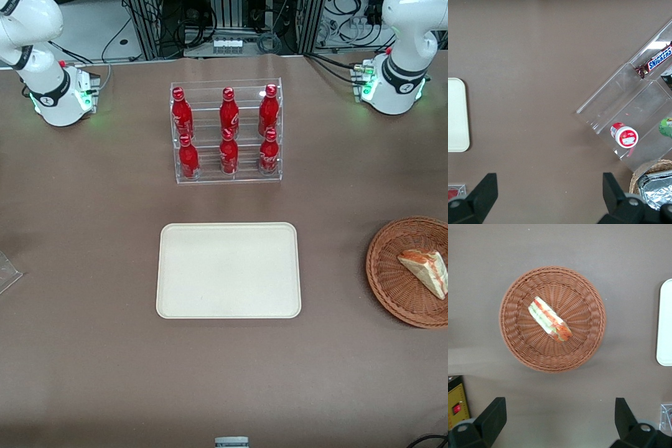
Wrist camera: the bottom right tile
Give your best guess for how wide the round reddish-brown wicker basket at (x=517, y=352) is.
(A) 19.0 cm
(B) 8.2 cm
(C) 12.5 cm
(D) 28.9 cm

(D)

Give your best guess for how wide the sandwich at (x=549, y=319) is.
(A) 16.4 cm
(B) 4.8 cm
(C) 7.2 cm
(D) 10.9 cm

(B)

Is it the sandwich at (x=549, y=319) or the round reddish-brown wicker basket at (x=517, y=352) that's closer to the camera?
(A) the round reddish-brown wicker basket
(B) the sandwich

(B)

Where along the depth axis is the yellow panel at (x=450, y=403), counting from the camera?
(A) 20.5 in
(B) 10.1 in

(A)

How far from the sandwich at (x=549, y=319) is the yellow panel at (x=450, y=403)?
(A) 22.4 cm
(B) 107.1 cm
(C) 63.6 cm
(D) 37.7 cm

(D)

